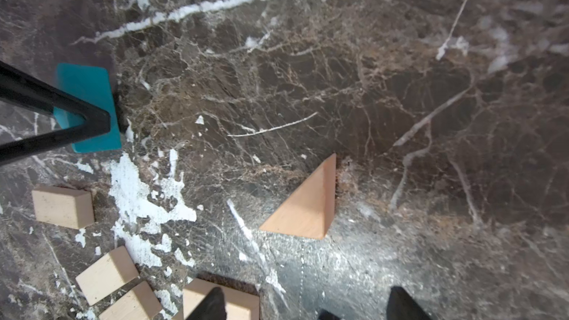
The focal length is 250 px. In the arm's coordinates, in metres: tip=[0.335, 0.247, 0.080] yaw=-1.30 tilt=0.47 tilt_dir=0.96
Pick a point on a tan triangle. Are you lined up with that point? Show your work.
Tan triangle: at (308, 208)
Spot straight below the gripper: (338, 234)
Error right in the picture ~ -0.011 m
Error up in the picture ~ 0.024 m
Picture right, in the arm's axes = (cos(yaw), sin(yaw)) = (cos(-1.30), sin(-1.30)) = (0.267, -0.964)
Picture up, in the arm's axes = (-sin(yaw), cos(yaw)) = (0.964, 0.267)
Move = error right * picture right + error up * picture up = -0.011 * (0.267, -0.964) + 0.024 * (0.964, 0.267) = (0.020, 0.017) m
Target = tip + move = (0.335, 0.247) + (0.020, 0.017) = (0.355, 0.264) m
Distance to move = sqrt(0.020**2 + 0.017**2) = 0.026 m
Lined up (within 0.02 m)? 0.026 >= 0.02, so no
